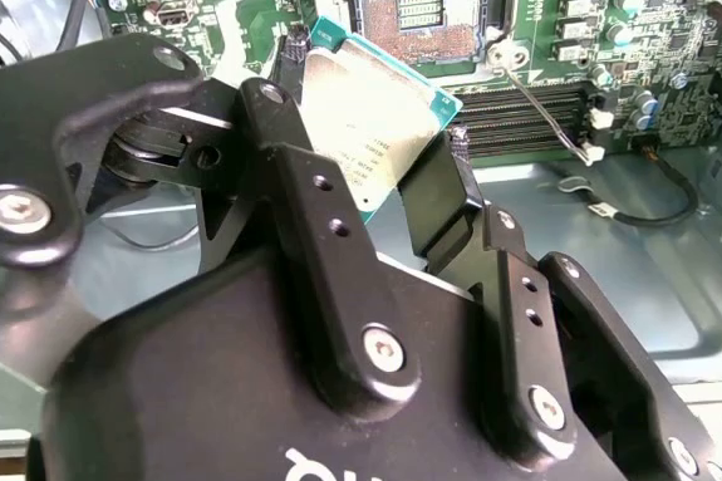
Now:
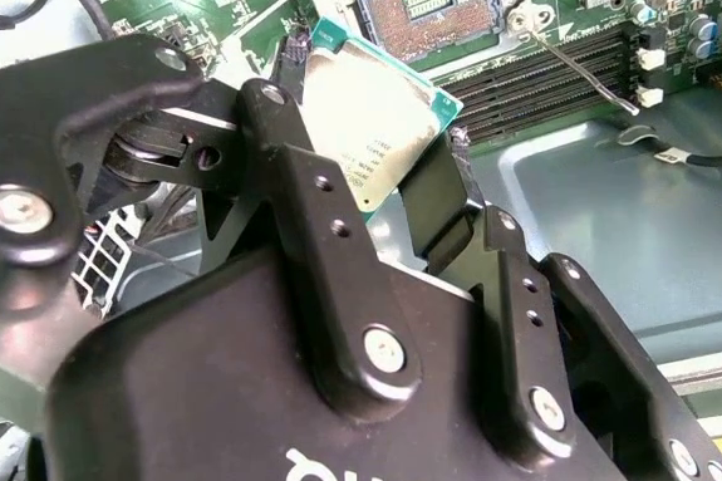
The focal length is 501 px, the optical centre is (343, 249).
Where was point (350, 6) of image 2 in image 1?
[346, 1]
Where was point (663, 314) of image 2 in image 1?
hidden
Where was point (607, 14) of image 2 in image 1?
[572, 70]
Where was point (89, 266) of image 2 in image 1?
hidden
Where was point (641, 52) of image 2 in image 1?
[594, 111]
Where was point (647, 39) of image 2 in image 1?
[602, 101]
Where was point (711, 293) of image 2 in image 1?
hidden
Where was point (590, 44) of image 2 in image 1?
[553, 93]
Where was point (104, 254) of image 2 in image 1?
hidden
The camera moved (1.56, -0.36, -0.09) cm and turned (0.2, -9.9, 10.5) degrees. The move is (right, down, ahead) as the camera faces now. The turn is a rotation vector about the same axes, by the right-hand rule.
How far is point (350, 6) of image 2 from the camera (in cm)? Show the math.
Same point in image 1: (346, 1)
Lens distortion: small
Without the rotation = (346, 1) rotated by (-0.2, 9.9, -10.5) degrees = (387, -3)
Shift in x = 387 - 350 = 37 px
Pixels from centre = 387 - 343 = 44 px
Depth = (focal length * move right - pixels from centre * move ahead) / shift = (501 * 1.56 - 44 * (-0.09)) / 37 = (781.56 - (-3.96)) / 37 = 785.52 / 37 = 21.2 cm
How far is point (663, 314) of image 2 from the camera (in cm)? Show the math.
Same point in image 1: hidden, so can't triangulate
Depth ≈ 18.7 cm
